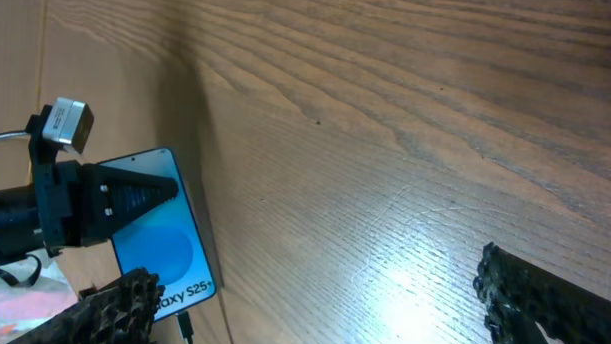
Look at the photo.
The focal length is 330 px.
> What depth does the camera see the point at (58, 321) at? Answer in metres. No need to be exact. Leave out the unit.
0.07
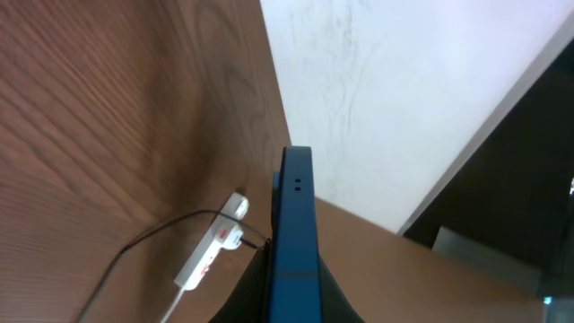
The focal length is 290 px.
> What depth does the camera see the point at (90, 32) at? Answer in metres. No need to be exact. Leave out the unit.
0.25
